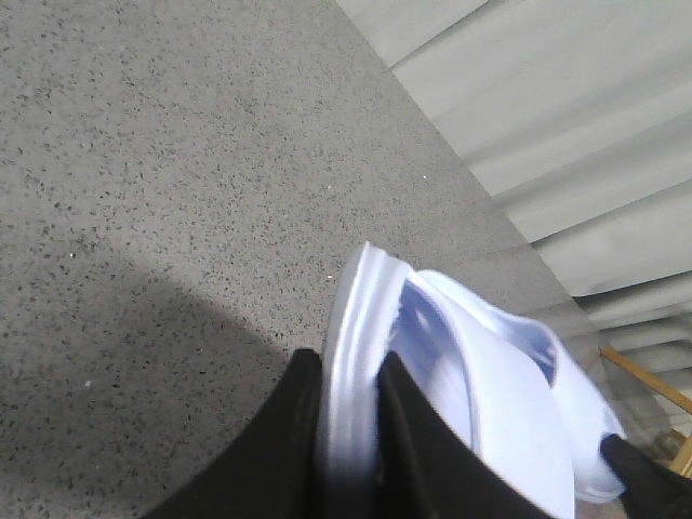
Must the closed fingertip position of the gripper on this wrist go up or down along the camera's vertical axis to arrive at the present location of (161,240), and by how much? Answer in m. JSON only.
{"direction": "up", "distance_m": 0.031}

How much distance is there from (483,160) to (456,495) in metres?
0.69

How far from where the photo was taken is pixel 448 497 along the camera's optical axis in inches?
2.58

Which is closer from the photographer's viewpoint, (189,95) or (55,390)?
(55,390)

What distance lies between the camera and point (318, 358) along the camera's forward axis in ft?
0.35

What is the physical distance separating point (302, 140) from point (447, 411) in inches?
12.32

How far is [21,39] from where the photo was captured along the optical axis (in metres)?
0.26

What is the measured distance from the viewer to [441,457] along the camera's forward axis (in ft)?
0.25

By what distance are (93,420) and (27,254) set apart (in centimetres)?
7.7

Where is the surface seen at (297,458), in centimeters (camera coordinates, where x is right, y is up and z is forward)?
(-0.7, -3.1, 7.4)

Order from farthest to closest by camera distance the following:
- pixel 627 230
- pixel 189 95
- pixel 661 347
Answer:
1. pixel 661 347
2. pixel 627 230
3. pixel 189 95

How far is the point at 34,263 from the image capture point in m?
0.23

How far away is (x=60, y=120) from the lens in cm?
26.3

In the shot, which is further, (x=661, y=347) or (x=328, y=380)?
(x=661, y=347)

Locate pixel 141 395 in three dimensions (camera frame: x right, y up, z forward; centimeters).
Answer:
(-9.7, -7.4, 25.2)

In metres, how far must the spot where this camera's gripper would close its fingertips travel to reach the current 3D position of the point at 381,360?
0.02

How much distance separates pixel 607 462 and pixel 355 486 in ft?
1.47

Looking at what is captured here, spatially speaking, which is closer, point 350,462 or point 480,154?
point 350,462

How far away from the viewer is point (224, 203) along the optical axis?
33.4 cm

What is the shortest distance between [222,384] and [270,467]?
0.23m

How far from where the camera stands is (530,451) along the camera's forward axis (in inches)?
5.58

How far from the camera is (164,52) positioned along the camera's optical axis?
0.34 metres

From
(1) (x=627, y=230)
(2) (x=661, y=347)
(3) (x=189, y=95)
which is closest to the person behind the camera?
(3) (x=189, y=95)

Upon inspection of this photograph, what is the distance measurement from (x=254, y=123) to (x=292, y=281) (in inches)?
4.63

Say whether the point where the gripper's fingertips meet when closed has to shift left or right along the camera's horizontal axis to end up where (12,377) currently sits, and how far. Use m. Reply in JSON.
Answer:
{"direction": "left", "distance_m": 0.132}

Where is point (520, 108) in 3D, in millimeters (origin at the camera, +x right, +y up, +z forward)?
(215, 159, 661)

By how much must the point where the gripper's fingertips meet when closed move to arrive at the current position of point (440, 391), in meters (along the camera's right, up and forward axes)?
(0.026, -0.010, 0.031)
